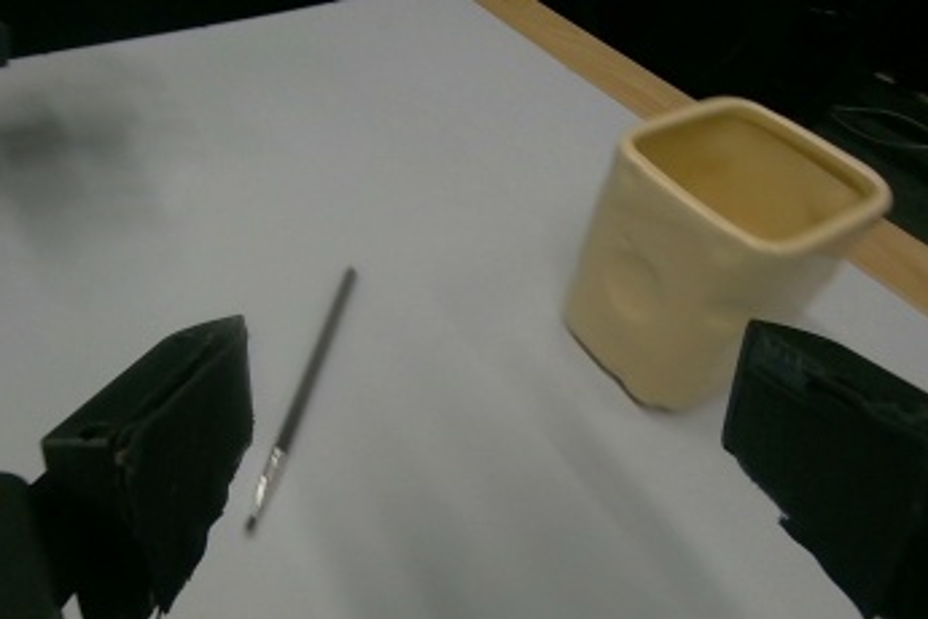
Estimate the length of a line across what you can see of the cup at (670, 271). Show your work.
Actual size ≈ 13.1 cm
Edge pixels: (594, 360), (795, 127)
Size in pixels = √((795 − 594)² + (360 − 127)²) = 308 px
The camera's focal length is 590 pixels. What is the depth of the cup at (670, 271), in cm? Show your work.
Depth = focal length × actual size / size in pixels = 590 × 13.1 / 308 = 25.1 cm
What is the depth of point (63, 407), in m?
0.27
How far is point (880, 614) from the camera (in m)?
0.07
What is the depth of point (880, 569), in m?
0.07
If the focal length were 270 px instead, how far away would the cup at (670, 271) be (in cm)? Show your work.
Depth = focal length × actual size / size in pixels = 270 × 13.1 / 308 = 11.5 cm
